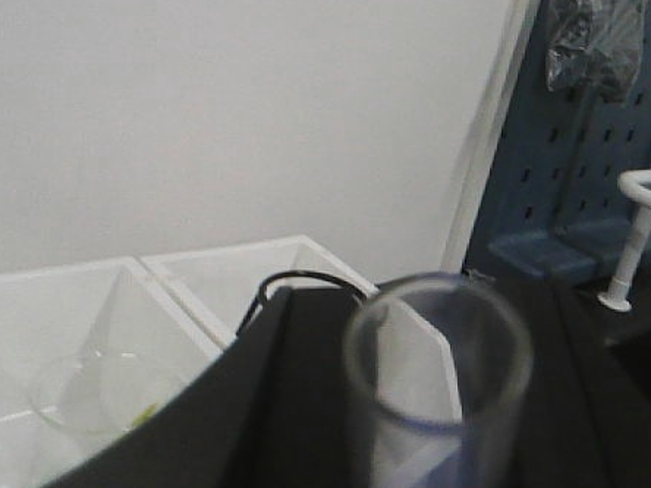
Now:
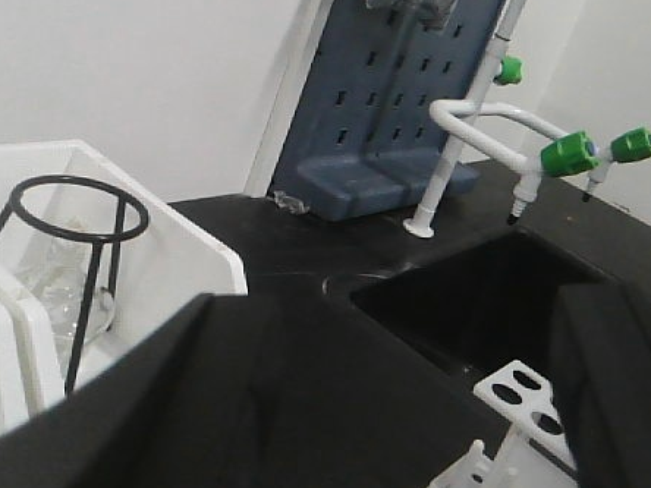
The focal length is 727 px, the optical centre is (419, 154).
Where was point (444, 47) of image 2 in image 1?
[626, 117]
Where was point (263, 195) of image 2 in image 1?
[457, 273]
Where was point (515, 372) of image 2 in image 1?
out of view
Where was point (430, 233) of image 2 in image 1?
[627, 307]
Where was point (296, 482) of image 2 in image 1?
out of view
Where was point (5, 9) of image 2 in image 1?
[244, 127]
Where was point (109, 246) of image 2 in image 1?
hidden
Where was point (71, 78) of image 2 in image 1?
[294, 179]
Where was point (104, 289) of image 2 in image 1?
hidden
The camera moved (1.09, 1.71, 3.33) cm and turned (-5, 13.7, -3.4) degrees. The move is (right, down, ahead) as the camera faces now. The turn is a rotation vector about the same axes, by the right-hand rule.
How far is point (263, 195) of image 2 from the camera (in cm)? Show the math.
In image 1: (457, 273)
Lens distortion: small
Corrected for the turn = (457, 273) rotated by (5, -13.7, 3.4) degrees = (277, 207)
Disparity in x = 277 - 263 = 14 px
Pixels from centre = 277 - 419 = -142 px
Depth = (focal length * move right - pixels from centre * move ahead) / disparity = (727 * 1.09 - (-142) * 3.33) / 14 = (792.43 - (-472.86)) / 14 = 1265.29 / 14 = 90.4 cm
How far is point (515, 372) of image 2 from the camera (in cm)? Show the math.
In image 1: out of view, so can't triangulate
Estimated depth ~ 53.6 cm
